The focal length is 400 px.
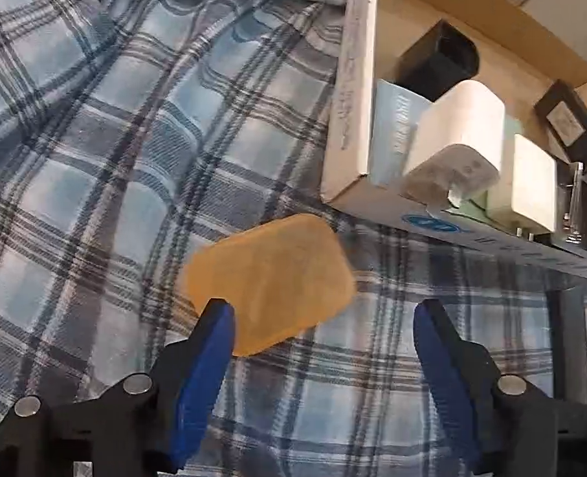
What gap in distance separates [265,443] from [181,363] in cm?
7.3

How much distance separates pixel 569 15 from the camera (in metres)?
0.906

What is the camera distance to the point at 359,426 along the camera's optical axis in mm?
158

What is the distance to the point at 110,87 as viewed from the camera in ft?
0.528

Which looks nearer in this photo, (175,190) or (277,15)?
(175,190)

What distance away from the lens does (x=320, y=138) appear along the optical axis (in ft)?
0.629

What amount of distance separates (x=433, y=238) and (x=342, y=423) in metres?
0.103

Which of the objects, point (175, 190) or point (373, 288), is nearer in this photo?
point (175, 190)

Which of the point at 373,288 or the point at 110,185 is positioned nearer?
the point at 110,185

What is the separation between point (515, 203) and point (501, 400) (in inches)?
5.99

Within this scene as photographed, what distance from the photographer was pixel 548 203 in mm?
201

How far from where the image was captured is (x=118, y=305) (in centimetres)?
12.2

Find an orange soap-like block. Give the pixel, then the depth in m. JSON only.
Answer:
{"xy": [268, 283], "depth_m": 0.144}

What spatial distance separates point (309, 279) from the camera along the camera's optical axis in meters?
0.150

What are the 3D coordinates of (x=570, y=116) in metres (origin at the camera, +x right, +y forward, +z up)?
(0.200, 0.227, 0.085)

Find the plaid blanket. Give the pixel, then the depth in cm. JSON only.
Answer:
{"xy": [67, 156], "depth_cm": 14.7}

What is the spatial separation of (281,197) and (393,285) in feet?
0.215

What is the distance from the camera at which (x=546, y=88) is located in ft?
0.883

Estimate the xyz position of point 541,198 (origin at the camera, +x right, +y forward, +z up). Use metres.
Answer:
(0.143, 0.198, 0.021)
